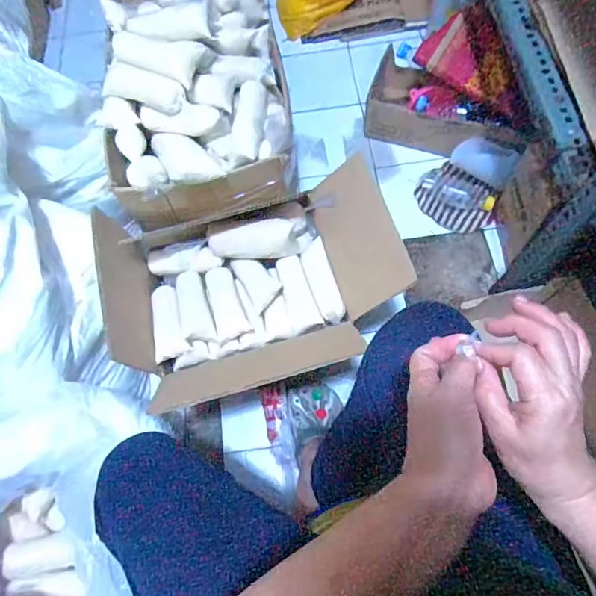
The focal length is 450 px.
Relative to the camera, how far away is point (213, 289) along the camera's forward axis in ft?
2.544

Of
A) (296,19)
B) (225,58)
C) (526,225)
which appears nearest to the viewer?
(225,58)

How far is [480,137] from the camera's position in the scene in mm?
968

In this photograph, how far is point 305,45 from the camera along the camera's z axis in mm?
1244

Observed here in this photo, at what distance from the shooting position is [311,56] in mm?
1246

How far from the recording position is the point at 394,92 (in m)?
1.088

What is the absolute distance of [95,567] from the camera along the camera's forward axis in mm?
553

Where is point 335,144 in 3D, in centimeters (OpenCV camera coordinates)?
(9.1, -37.0, 109.4)

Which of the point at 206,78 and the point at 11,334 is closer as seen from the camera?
the point at 11,334

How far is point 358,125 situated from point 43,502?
1.008 metres

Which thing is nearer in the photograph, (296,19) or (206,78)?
(206,78)

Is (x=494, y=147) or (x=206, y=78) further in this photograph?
(x=494, y=147)

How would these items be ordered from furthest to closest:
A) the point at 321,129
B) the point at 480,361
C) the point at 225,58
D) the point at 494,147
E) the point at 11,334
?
the point at 321,129
the point at 494,147
the point at 225,58
the point at 11,334
the point at 480,361

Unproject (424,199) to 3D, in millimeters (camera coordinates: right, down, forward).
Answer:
(283, -221, 1013)

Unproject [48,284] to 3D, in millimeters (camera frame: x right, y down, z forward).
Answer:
(-346, -18, 630)

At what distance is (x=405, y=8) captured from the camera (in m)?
1.226

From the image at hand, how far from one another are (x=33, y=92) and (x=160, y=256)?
0.958 feet

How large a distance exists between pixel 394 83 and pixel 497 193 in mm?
366

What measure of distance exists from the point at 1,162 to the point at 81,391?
1.109 ft

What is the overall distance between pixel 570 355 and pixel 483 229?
29.13 inches

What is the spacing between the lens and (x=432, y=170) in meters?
1.027

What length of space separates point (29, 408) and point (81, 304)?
17.1 centimetres

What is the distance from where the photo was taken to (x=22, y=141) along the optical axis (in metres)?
0.667
